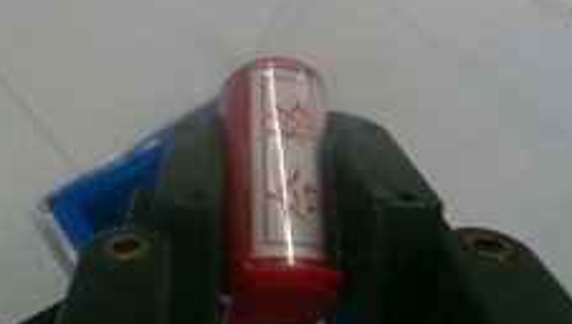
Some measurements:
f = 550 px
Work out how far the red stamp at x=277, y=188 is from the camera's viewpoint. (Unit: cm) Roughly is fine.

9 cm

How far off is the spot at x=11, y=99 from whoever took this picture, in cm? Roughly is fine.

20 cm

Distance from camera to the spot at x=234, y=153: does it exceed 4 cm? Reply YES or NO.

YES

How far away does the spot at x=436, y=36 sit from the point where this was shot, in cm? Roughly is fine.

25 cm

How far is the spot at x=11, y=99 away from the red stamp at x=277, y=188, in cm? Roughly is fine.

16 cm

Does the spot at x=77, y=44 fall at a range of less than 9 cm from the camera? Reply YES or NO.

NO

